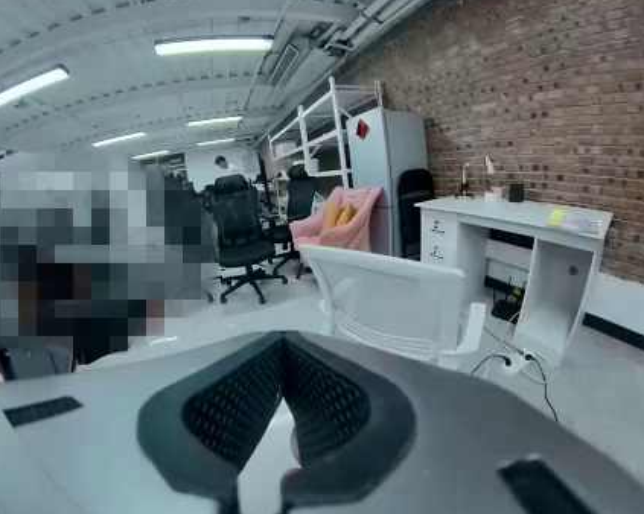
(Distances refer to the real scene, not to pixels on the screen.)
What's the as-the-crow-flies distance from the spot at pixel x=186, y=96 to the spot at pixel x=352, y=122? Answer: Close to 366.3 centimetres.
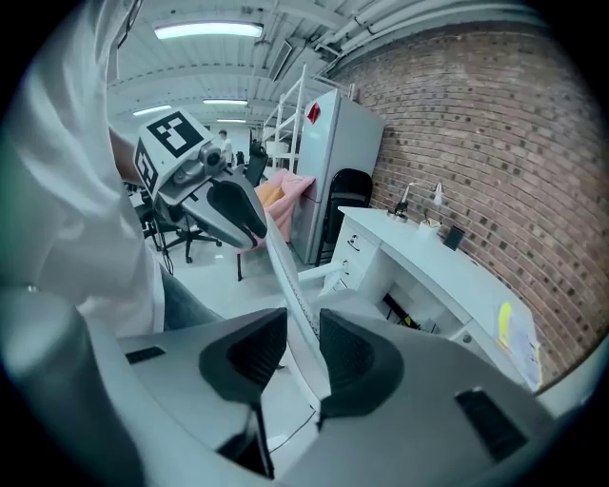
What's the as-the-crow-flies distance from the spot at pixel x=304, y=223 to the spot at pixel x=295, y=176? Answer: Close to 44.5 centimetres.
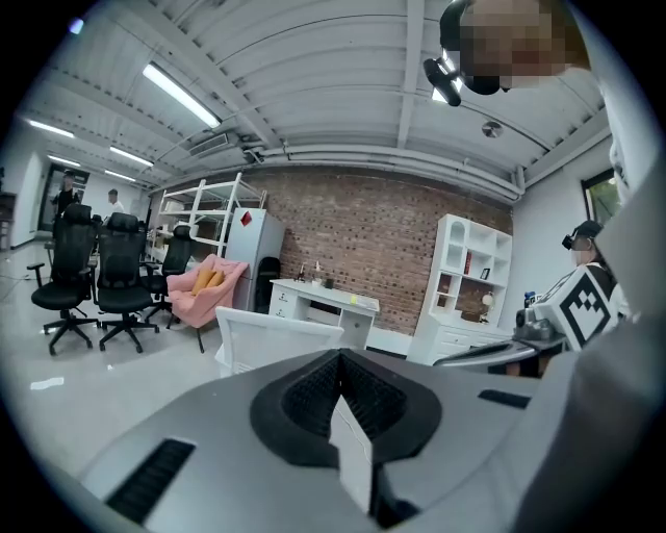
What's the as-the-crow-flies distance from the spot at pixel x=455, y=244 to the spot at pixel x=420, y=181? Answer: Close to 104.0 centimetres.
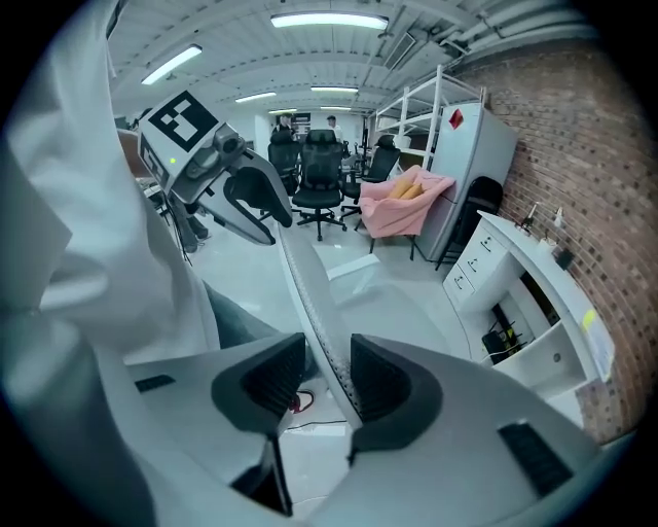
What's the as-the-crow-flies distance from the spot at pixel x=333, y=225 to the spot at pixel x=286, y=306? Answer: Close to 123.8 centimetres.
